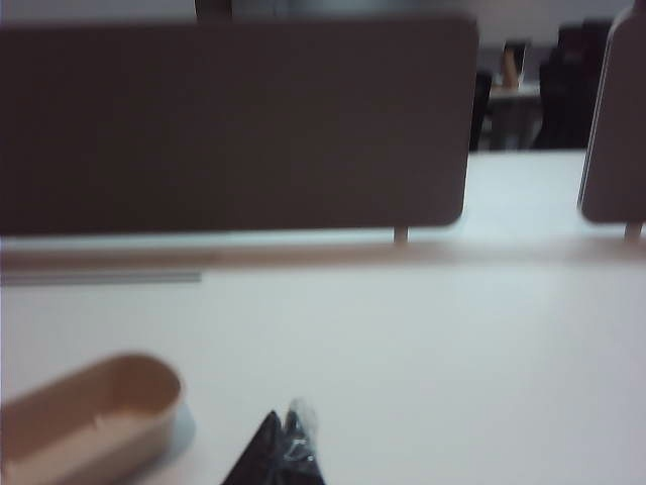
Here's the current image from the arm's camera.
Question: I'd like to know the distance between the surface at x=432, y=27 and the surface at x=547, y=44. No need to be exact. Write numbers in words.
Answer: two hundred ninety-six centimetres

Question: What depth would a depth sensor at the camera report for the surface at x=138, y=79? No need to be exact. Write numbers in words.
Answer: sixty-eight centimetres

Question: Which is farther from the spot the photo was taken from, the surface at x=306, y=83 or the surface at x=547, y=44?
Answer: the surface at x=547, y=44

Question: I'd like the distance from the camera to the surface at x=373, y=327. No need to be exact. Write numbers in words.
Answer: fifty-five centimetres

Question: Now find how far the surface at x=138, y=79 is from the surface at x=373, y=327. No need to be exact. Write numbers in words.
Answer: fifty centimetres

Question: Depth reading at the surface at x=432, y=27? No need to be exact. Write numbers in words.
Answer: sixty-five centimetres

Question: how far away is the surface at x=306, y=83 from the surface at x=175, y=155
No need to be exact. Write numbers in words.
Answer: twenty-four centimetres

